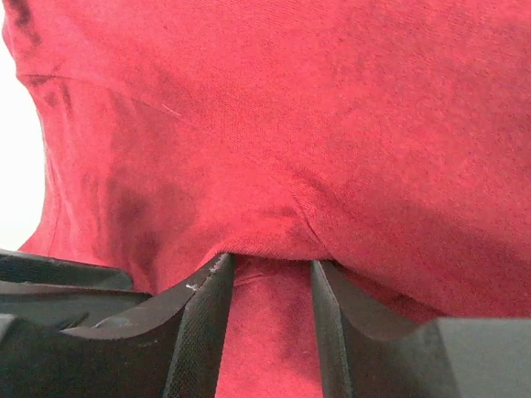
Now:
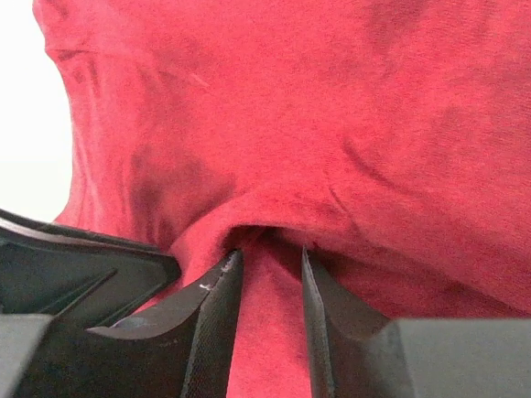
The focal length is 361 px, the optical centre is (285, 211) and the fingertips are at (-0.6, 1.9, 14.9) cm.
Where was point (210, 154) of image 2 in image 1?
[183, 177]
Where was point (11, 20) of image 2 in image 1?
out of view
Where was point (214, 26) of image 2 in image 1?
[184, 59]
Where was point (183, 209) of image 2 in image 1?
[160, 229]
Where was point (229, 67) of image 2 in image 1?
[199, 98]
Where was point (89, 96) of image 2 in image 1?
[62, 119]
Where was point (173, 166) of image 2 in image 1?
[148, 188]
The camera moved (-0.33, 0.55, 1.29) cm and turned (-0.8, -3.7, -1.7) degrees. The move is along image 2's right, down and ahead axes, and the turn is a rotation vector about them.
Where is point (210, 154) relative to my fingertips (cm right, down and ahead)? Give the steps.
Same point in image 1: (183, 177)
Lens distortion: small
Without the rotation = (183, 177) rotated by (0.8, 3.7, 1.7) degrees = (209, 170)
Shift in y = 170 - 154 = 16 px
Pixels from centre = 170 - 211 = -41 px
Depth = (focal length · move down - pixels from centre · move ahead) / shift = (361 · 0.55 - (-41) · 1.29) / 16 = (198.55 - (-52.89)) / 16 = 251.44 / 16 = 15.7 cm
Right of the camera = (x - centre x) · depth / focal length = (210 - 285) · 15.7 / 361 = -3.3 cm
Down from the camera = (y - centre y) · depth / focal length = (154 - 211) · 15.7 / 361 = -2.5 cm
Offset = (right, down, depth) - fingertips = (-3.3, -2.5, 15.7) - (-0.6, 1.9, 14.9) = (-2.7, -4.4, 0.8) cm
Is that point where the fingertips would close? no
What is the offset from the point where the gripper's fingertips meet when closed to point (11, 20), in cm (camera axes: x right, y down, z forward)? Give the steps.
Same point in image 1: out of view, so can't triangulate
Estimated depth ≈ 25.6 cm
Right of the camera ≈ -19.7 cm
Down from the camera ≈ -13.7 cm
Offset = (right, down, depth) - fingertips = (-19.7, -13.7, 25.6) - (-0.6, 1.9, 14.9) = (-19.1, -15.6, 10.7) cm
Is that point where the fingertips would close? no
